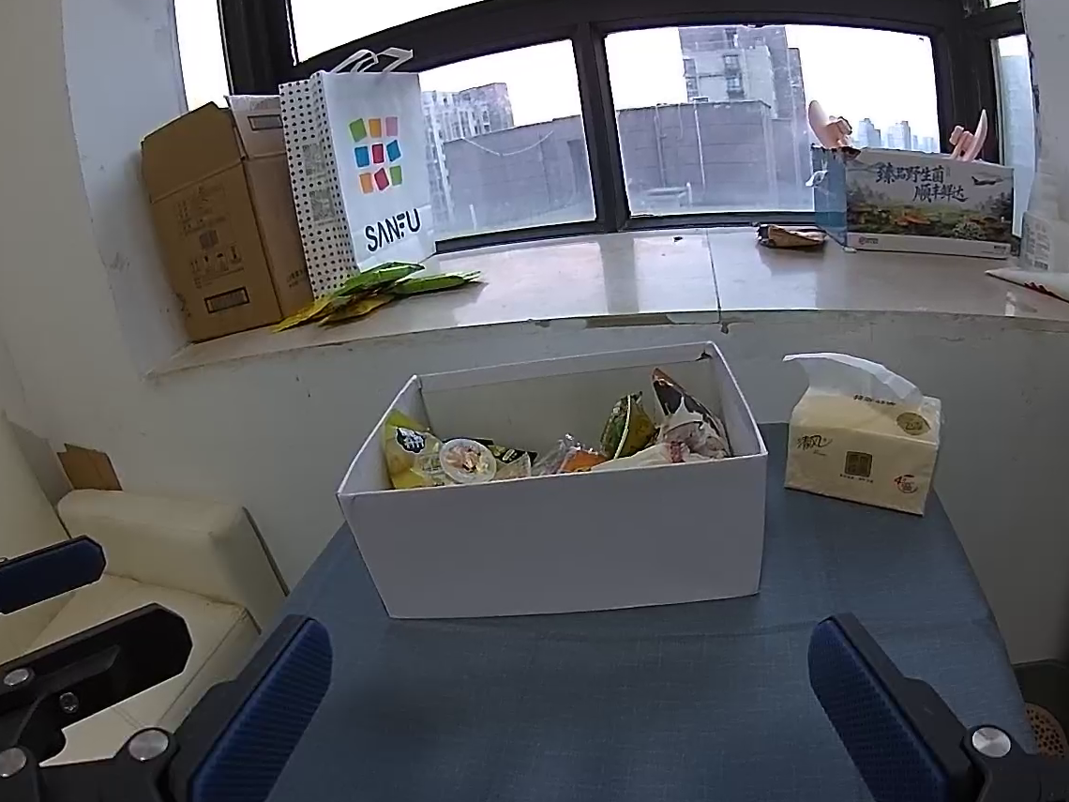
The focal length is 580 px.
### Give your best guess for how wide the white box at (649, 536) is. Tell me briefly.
About 28.2 cm.

